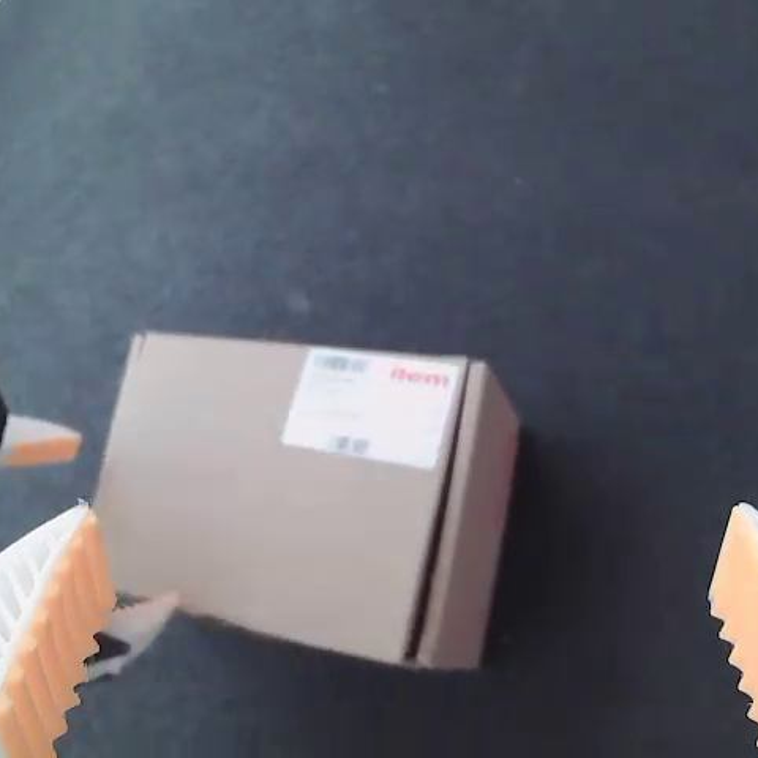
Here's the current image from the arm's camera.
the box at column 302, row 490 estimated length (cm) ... 19.5
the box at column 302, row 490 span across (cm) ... 12.5
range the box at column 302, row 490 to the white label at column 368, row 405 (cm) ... 4.5
